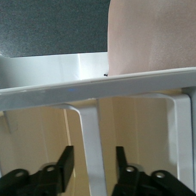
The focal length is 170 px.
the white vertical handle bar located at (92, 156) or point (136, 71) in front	white vertical handle bar located at (92, 156)
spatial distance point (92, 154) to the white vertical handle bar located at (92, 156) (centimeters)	0.2
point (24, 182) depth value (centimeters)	10.8
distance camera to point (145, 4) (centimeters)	23.0
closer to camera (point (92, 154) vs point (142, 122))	point (92, 154)
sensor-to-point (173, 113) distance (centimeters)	12.1
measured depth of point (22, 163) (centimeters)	14.0
